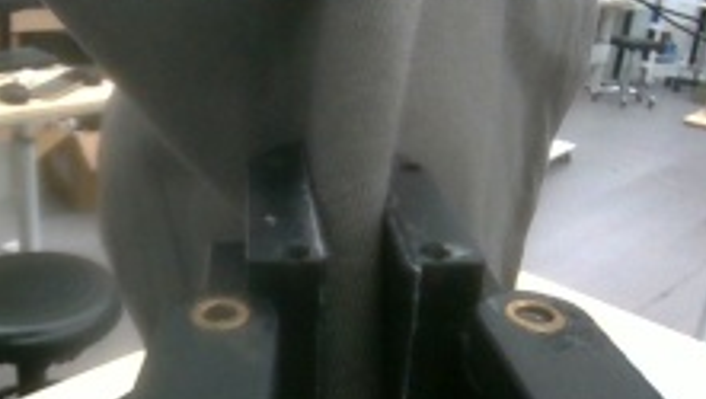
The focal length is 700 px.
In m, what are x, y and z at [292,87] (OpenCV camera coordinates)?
(-0.009, -0.016, 0.101)

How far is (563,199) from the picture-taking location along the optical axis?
317.8cm

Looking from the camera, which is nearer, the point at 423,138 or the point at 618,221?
the point at 423,138

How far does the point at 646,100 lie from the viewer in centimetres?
534.4

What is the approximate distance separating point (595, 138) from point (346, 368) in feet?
14.39

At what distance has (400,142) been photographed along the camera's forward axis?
10.9cm

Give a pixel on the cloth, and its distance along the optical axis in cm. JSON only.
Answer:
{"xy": [289, 39], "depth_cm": 10.0}

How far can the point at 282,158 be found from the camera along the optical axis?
0.10m

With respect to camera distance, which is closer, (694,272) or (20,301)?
(20,301)

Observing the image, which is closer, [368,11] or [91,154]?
[368,11]

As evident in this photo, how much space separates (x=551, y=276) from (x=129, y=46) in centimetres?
243.4

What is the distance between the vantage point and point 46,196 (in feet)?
8.00

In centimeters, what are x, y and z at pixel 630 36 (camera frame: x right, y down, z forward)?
(204.6, -122.1, 544.1)

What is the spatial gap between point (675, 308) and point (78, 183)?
2.01 meters

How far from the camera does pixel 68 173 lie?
237.2cm

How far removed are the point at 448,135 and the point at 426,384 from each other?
1.87 inches

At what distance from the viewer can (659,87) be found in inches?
213.63

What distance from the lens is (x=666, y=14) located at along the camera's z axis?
5379 mm
